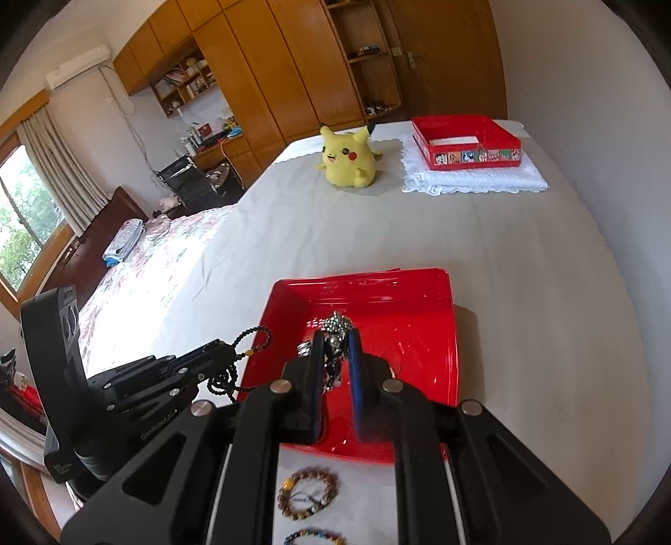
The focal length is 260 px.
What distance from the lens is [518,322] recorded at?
28.5 centimetres

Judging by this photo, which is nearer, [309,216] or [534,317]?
[534,317]

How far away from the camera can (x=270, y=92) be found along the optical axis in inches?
65.60

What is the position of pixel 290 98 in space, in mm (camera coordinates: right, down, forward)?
(-366, -1418, 1690)

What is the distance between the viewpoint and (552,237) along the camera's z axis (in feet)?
1.133

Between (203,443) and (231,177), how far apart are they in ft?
8.799

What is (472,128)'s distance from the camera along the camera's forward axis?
594 millimetres

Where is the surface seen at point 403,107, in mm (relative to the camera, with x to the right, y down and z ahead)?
(577, -1450, 1827)

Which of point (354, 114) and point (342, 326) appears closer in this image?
point (342, 326)

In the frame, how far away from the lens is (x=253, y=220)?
2.190 feet

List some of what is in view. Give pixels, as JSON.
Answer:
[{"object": "silver chain necklace", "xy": [337, 325]}, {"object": "red tray", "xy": [451, 330]}, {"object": "brown bead bracelet", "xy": [308, 493]}, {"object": "multicoloured bracelet", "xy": [312, 537]}]

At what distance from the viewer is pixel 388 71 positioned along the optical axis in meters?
1.578

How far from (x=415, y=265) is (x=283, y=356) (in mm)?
255

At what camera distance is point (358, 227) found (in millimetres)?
512

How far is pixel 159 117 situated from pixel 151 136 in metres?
0.307

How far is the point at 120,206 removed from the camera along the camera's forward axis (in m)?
1.801

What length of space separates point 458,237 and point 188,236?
1.692m
